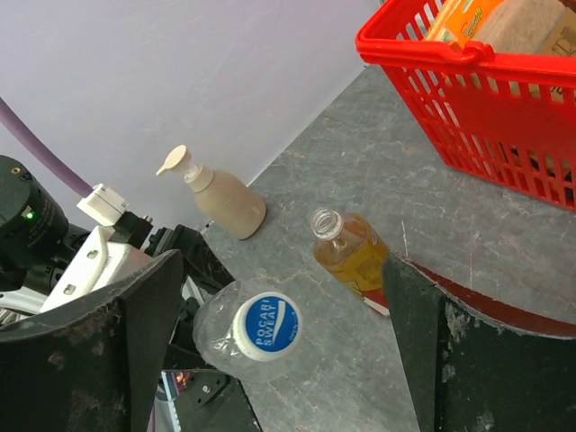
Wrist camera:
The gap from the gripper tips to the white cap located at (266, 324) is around 3.3 centimetres.
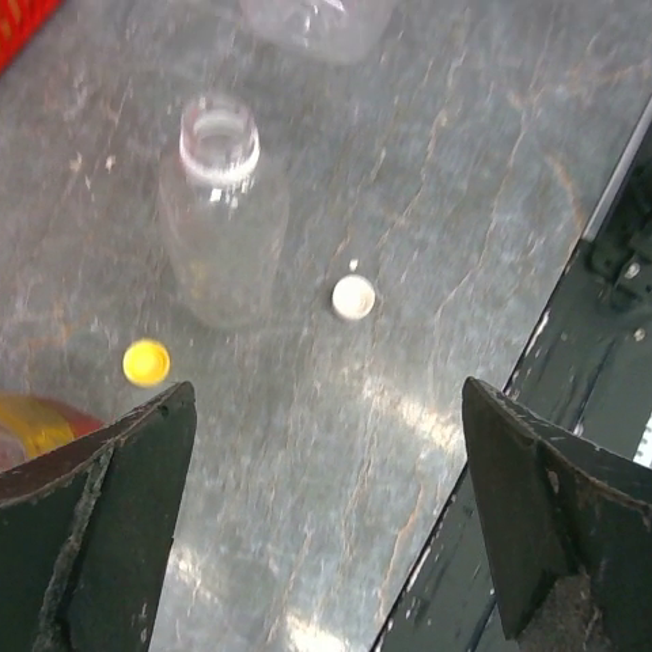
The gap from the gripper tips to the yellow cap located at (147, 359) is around 25.4 centimetres.
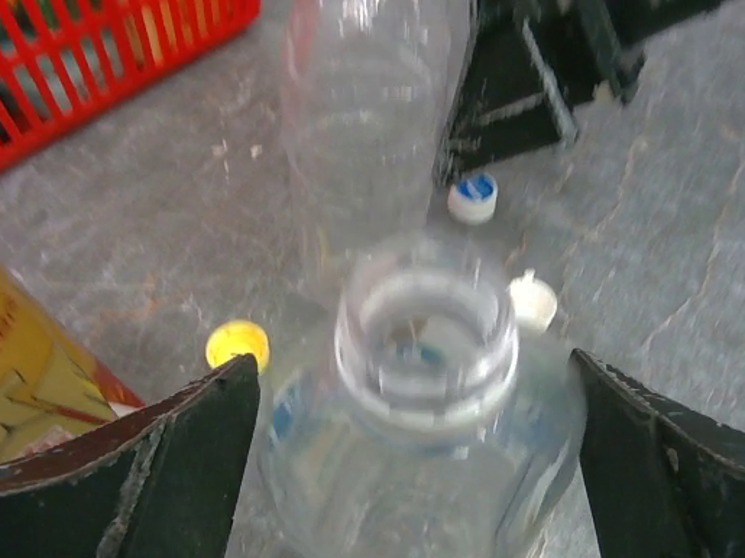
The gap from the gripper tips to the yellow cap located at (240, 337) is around 16.7 centimetres.
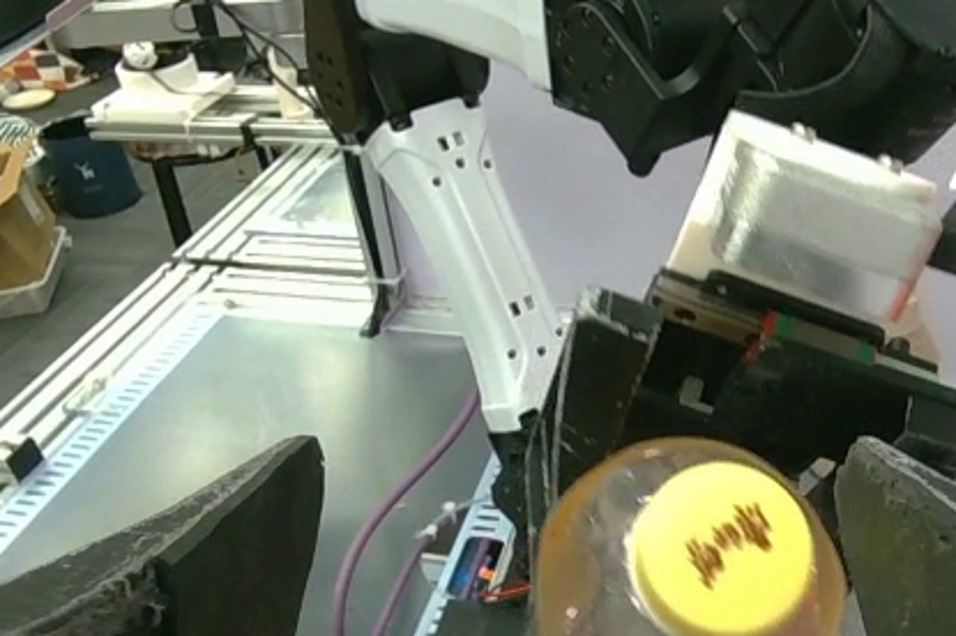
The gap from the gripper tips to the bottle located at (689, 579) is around 2.7 centimetres.
